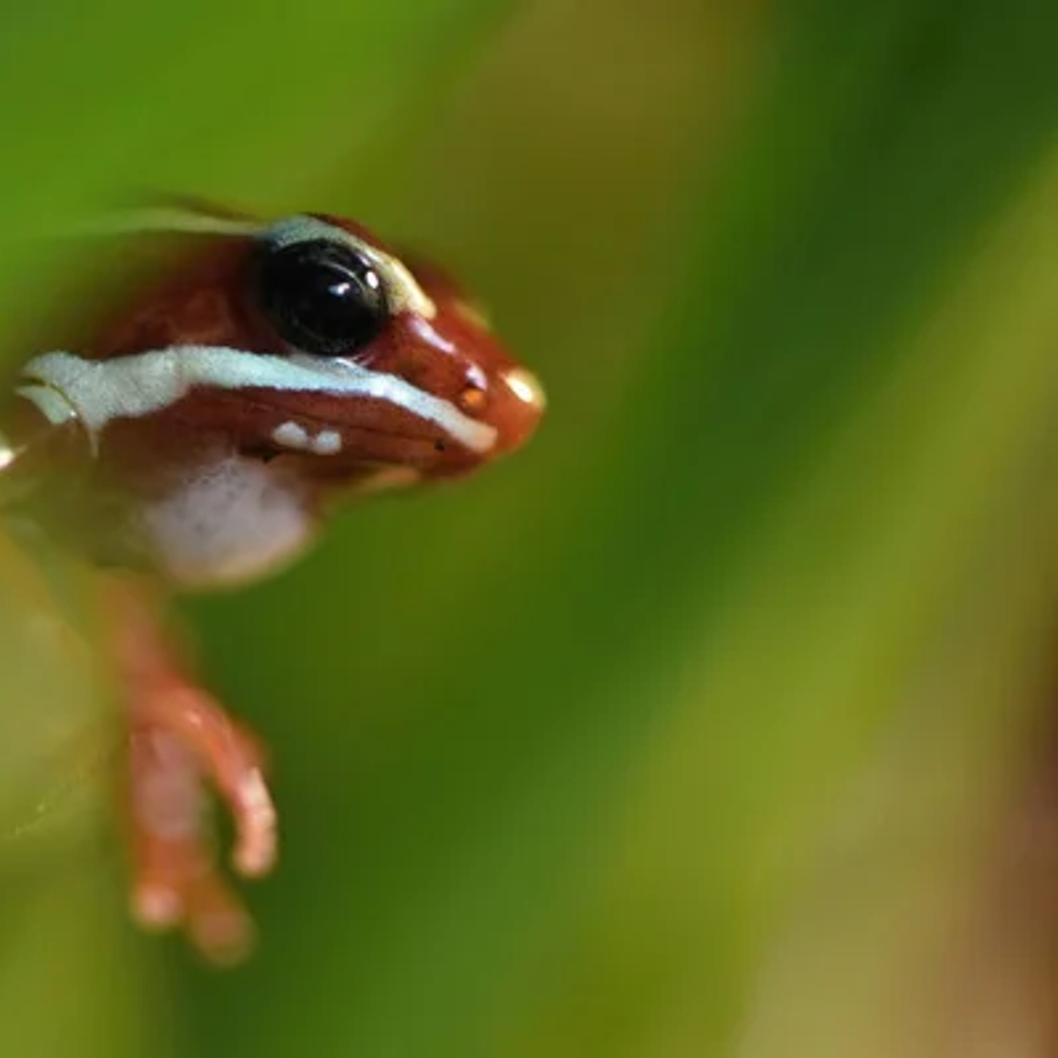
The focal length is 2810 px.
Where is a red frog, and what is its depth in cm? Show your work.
Pixel: (231, 482)
Edges: (136, 916), (321, 218)
Size in pixels = sqrt((321 - 136)^2 + (916 - 218)^2) = 722 px
Physical size ≈ 1.3 cm
Distance from the camera = focal length * physical size / size in pixels = 2810 * 1.3 / 722 = 5.1 cm
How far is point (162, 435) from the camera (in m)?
0.051
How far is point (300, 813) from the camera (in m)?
0.069
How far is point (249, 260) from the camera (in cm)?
4.9
